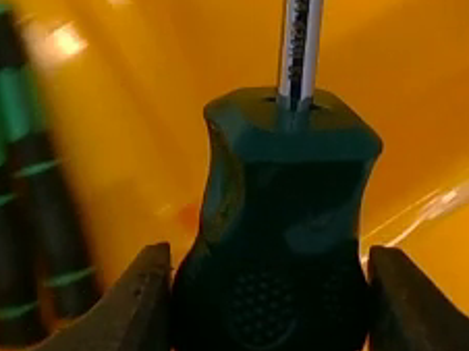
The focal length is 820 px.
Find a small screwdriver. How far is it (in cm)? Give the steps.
Pixel: (272, 302)
Edge pixels: (209, 136), (381, 147)
Apparent span = √((381 - 209)² + (147 - 136)²) = 172 px
Real span ≈ 2.6 cm
Distance from the camera = focal length × real span / apparent span = 820 × 2.6 / 172 = 12.4 cm
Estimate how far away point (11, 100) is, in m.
0.238
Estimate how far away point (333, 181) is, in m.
0.118
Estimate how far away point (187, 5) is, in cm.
25.7
